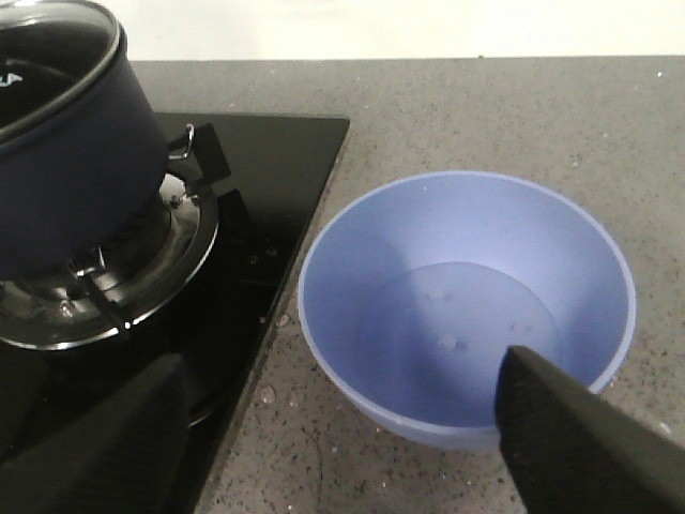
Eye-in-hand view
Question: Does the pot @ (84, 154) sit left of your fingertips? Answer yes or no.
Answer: yes

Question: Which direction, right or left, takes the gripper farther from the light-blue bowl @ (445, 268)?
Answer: left

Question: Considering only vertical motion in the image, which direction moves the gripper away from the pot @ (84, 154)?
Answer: down

